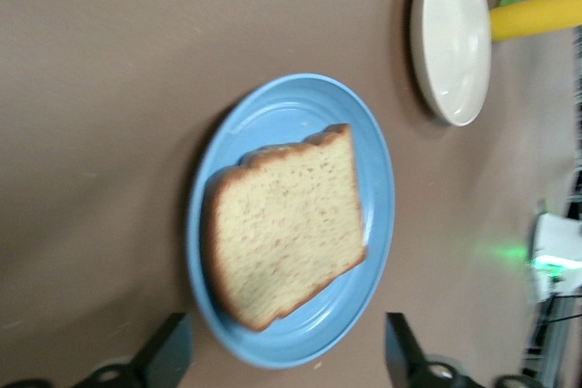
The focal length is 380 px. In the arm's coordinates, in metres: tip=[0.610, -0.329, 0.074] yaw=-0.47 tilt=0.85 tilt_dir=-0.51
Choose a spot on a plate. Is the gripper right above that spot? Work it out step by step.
Plate: pixel (294, 106)
Going straight down, the gripper lands at: (206, 287)
Error right in the image ~ 0.080 m
Error up in the image ~ 0.102 m
Image right, in the arm's axes = (cos(yaw), sin(yaw)) = (cos(-0.47), sin(-0.47)) = (0.892, -0.453)
Image up, in the arm's axes = (-sin(yaw), cos(yaw)) = (0.453, 0.892)
Move = error right * image right + error up * image up = 0.080 * (0.892, -0.453) + 0.102 * (0.453, 0.892) = (0.118, 0.055) m
Target = tip + move = (0.610, -0.329) + (0.118, 0.055) = (0.728, -0.274) m
Distance to move = sqrt(0.118**2 + 0.055**2) = 0.130 m
Lined up (within 0.02 m)? 0.130 >= 0.02, so no
